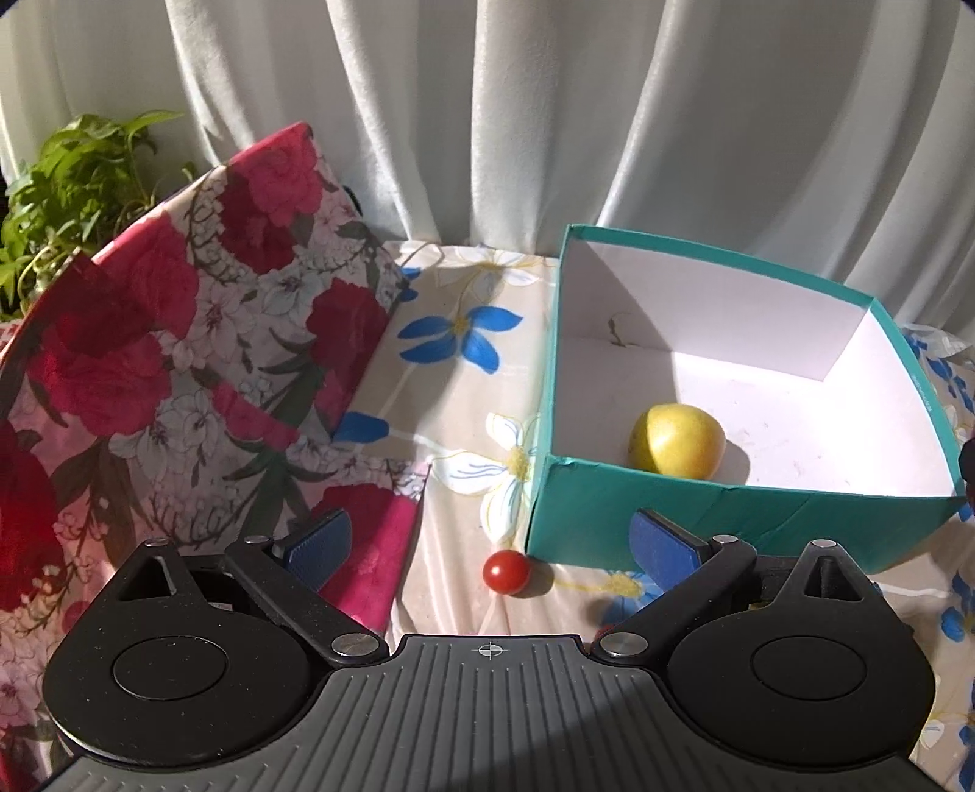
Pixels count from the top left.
[request] Hey, how would you shift the flowered cloth located at (464, 390) so it ends up where the teal box located at (732, 509) is? Use the camera's left/right, up/down and forward/back.
(1) 128 mm to the left, 57 mm up and 167 mm back (2) 128 mm to the right, 57 mm down and 167 mm back (3) 128 mm to the left, 57 mm down and 167 mm back (4) 128 mm to the right, 57 mm up and 167 mm back
[reply] (2) 128 mm to the right, 57 mm down and 167 mm back
[request] Relative to the yellow fruit located at (677, 439), is the small tomato located at (506, 571) on the left or the right in the image?
(1) right (2) left
[reply] (2) left
[request] Is the width of the small tomato located at (506, 571) greater than 10 mm?
(1) No (2) Yes
[reply] (2) Yes
[request] Looking at the flowered cloth located at (464, 390), would the small tomato located at (506, 571) have to come closer to the camera or go farther from it to end up there?
(1) farther (2) closer
[reply] (1) farther
[request] Which direction on screen, down or up, brings the small tomato located at (506, 571) to the yellow fruit located at (677, 439)?
(1) up (2) down
[reply] (1) up
